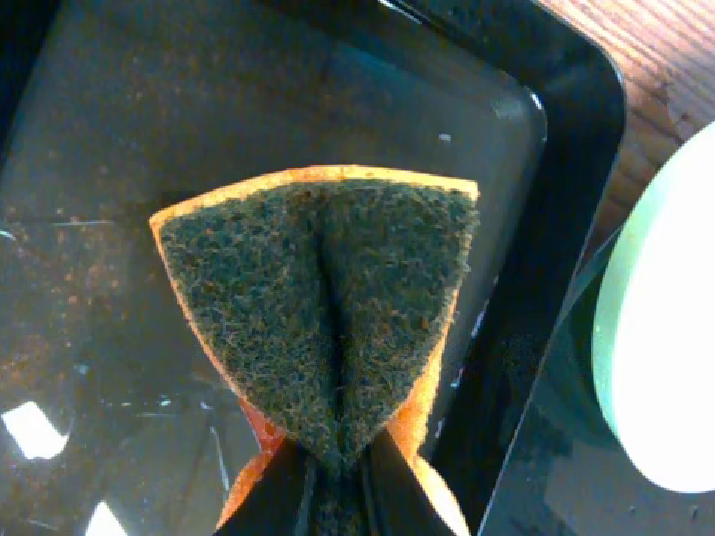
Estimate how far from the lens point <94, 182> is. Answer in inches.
5.7 inches
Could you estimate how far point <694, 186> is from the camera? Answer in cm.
20.3 centimeters
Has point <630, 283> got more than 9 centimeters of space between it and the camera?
yes
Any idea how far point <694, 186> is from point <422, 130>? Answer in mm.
118 millimeters
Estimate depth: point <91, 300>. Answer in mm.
149 millimeters
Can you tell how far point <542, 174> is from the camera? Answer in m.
0.197 meters
